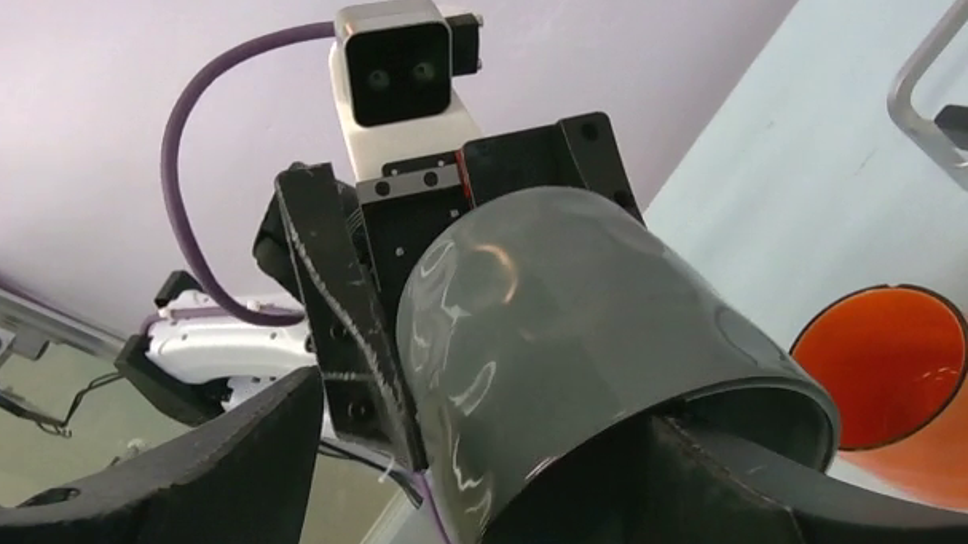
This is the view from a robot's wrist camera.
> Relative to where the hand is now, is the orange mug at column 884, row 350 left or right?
Right
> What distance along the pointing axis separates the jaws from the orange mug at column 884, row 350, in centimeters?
Approx. 11.4 centimeters
